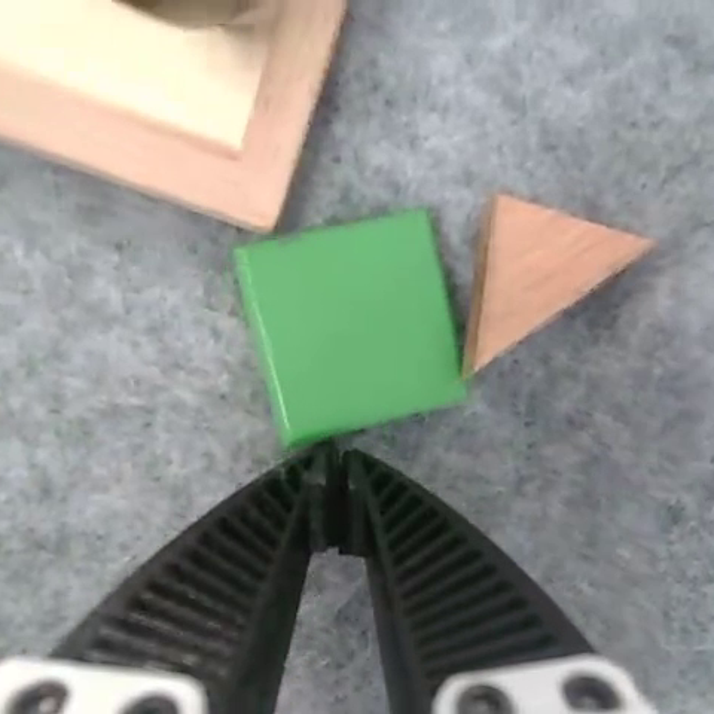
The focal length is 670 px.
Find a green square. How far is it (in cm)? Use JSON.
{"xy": [347, 325], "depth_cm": 11.7}
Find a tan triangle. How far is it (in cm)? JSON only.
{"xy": [536, 274], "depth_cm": 12.4}
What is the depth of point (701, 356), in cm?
14.1
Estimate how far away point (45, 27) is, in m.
0.111
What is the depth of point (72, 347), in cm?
11.6
